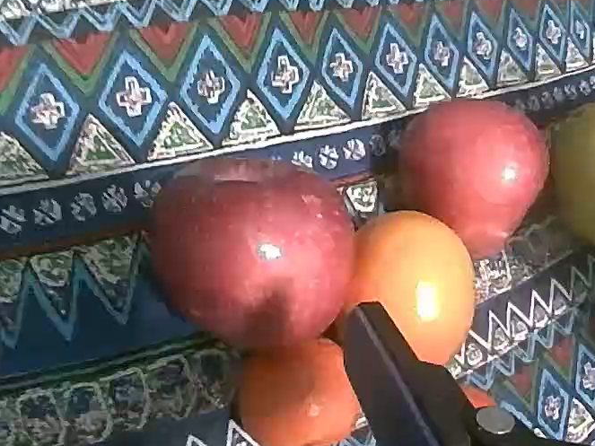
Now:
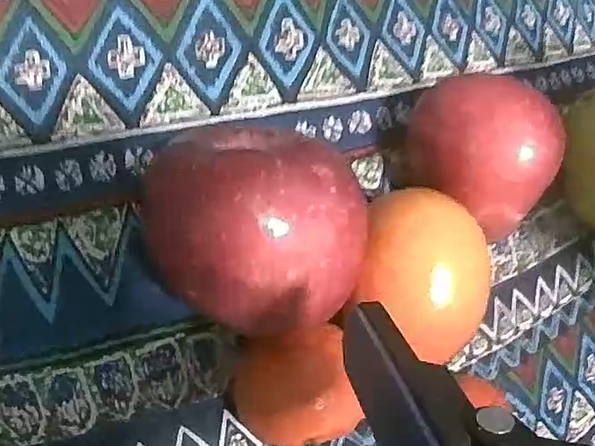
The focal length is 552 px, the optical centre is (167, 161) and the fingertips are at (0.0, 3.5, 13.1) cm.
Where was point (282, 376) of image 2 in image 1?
[278, 386]
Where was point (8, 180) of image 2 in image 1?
[28, 213]
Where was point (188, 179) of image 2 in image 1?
[189, 209]
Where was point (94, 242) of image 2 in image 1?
[108, 268]
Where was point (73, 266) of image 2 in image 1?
[88, 290]
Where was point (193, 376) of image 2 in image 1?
[201, 388]
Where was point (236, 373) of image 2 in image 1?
[240, 385]
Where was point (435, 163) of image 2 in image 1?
[423, 187]
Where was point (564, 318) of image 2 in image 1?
[559, 328]
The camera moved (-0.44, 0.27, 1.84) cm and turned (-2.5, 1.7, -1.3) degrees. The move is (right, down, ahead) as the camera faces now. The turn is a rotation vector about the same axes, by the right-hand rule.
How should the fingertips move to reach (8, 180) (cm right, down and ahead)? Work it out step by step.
Match in image 1: (28, 213)
Lens distortion: small
Without the rotation = (28, 213) rotated by (2.5, -1.7, 1.3) degrees = (10, 186)
Disparity in y = 186 − 180 = 6 px, too small to triangulate
Estimated depth ≈ 19.3 cm
Right of the camera = (x − centre x) × depth ÷ focal length = (8 − 167) × 19.3 ÷ 552 = -5.6 cm
Down from the camera = (y − centre y) × depth ÷ focal length = (180 − 161) × 19.3 ÷ 552 = 0.7 cm
From the fingertips = (right, down, depth) − fingertips = (-5.6, 0.7, 19.3) − (0.0, 3.5, 13.1) = (-5.6, -2.8, 6.2) cm
Between the fingers? no
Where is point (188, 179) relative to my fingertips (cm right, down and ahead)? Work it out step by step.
Match in image 1: (189, 209)
Lens distortion: small
Without the rotation = (189, 209) rotated by (2.5, -1.7, 1.3) degrees = (172, 185)
Disparity in x = 172 − 188 = -16 px
Pixels from centre = 172 − 167 = 5 px
Depth = (focal length × move right − pixels from centre × move ahead) ÷ disparity = (552 × (-0.44) − 5 × 1.84) ÷ (-16) = (-242.88 − 9.2) ÷ (-16) = -252.08 ÷ (-16) = 15.8 cm
Right of the camera = (x − centre x) × depth ÷ focal length = (188 − 167) × 15.8 ÷ 552 = 0.6 cm
Down from the camera = (y − centre y) × depth ÷ focal length = (179 − 161) × 15.8 ÷ 552 = 0.5 cm
From the fingertips = (right, down, depth) − fingertips = (0.6, 0.5, 15.8) − (0.0, 3.5, 13.1) = (0.6, -3.0, 2.7) cm
Between the fingers? no
